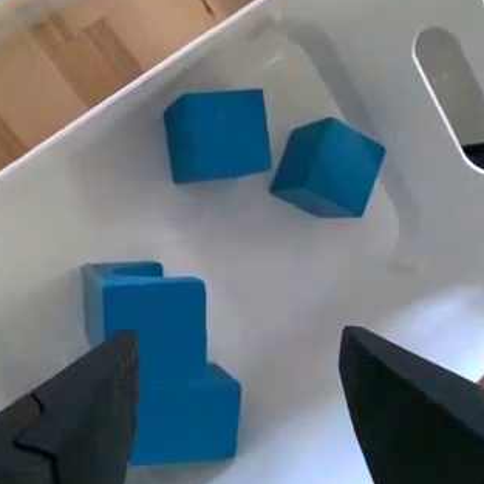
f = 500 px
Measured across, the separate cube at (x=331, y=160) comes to 4 centimeters.
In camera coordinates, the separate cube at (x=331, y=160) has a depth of 19 centimeters.
